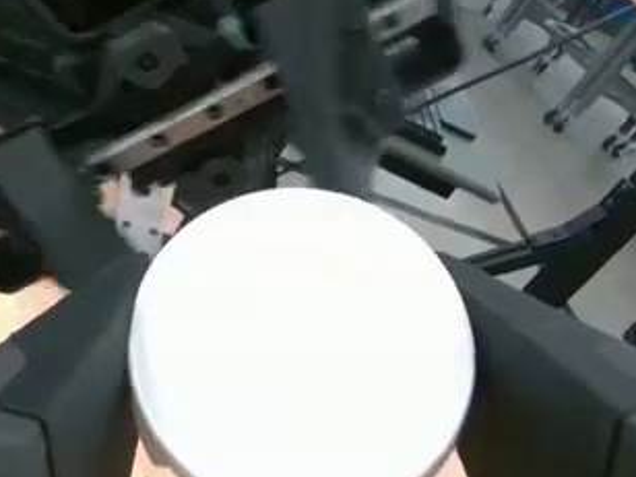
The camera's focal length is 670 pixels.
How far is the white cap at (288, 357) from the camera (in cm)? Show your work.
True span ≈ 4.3 cm
Endpoints: (129, 357), (473, 357)
Apparent span = 473 - 129 = 344 px
Depth = focal length · true span / apparent span = 670 · 4.3 / 344 = 8.4 cm
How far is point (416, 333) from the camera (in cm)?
8.3
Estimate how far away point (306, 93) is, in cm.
18.2
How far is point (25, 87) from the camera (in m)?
2.22
